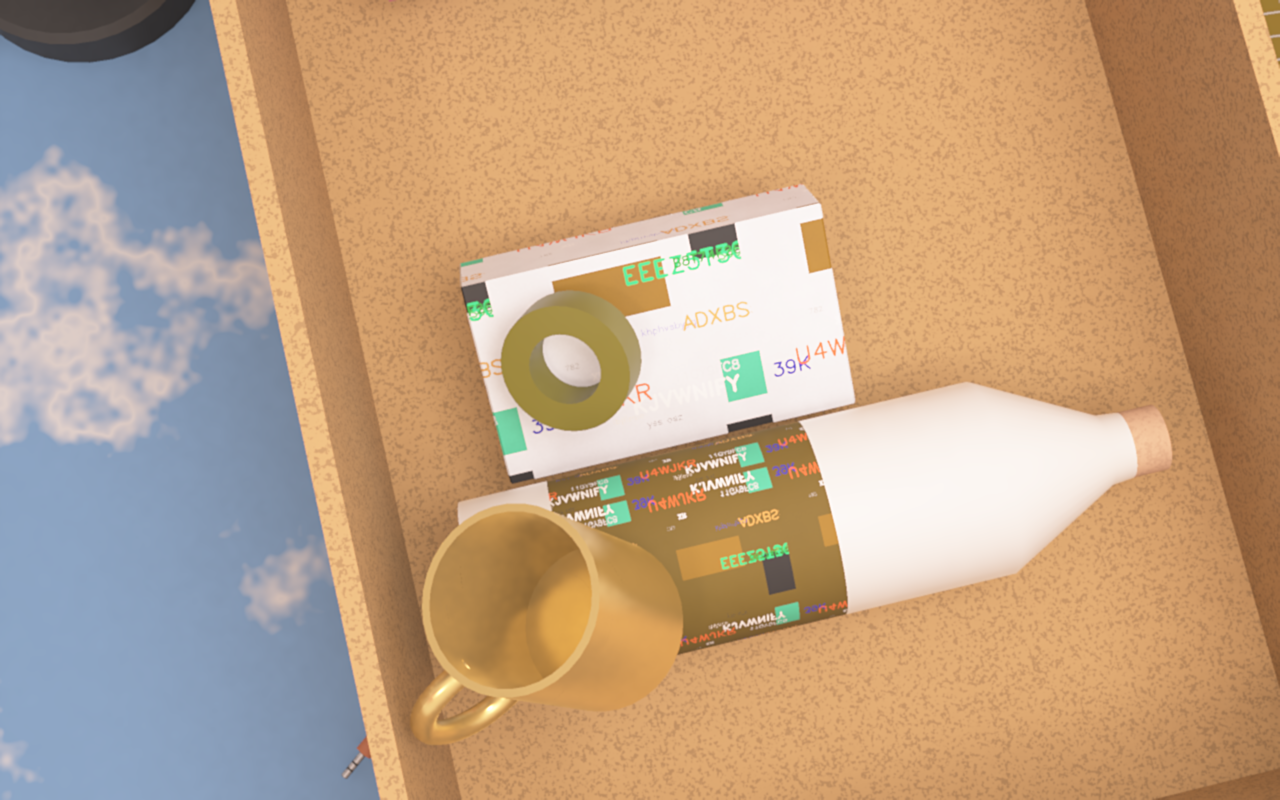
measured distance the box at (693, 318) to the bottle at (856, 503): 4.4 inches
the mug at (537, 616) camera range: 28.9 inches
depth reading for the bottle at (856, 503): 29.5 inches
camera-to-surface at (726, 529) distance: 29.4 inches
